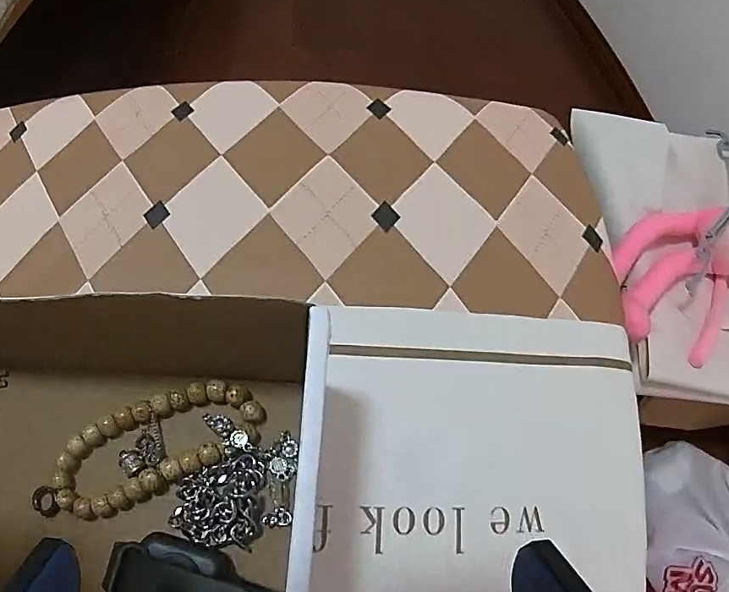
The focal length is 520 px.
How far does the surface at 181,183 lie from the point of view of this shot? A rough figure will do. Reply in plain English. Approximately 27 cm.
What is the depth value of the surface at 701,260? A rough figure will do. Reply in plain English. Its depth is about 59 cm.
I want the one farther from the camera, the surface at 345,461 or the surface at 543,212. Reply in plain English. I think the surface at 543,212.
Checking: how far is the surface at 588,53 from my camera right now? A rough figure will do. Reply in plain English. Estimated at 116 cm.
Camera distance of the surface at 22,41? A rough figure will do. Reply in plain English. Around 106 cm.
How far back from the lens is the surface at 364,189? A rough figure will do. Reply in plain English. Around 28 cm.
